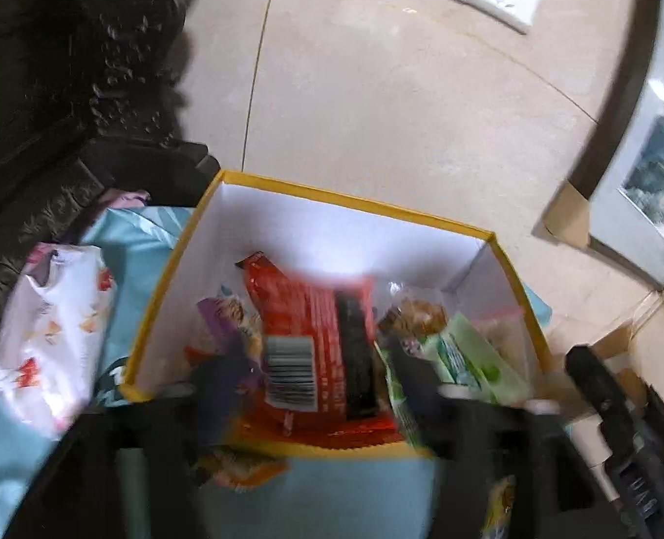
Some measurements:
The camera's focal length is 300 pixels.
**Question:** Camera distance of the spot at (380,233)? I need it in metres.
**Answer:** About 0.329 m.

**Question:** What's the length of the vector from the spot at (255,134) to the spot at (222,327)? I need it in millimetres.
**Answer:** About 274 mm.

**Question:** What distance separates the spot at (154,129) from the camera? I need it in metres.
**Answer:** About 0.269 m.

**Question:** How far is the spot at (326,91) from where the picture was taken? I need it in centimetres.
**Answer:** About 31.2 cm.

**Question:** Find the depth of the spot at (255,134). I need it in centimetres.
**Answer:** About 35.5 cm.

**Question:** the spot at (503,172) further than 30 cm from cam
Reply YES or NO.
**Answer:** YES.

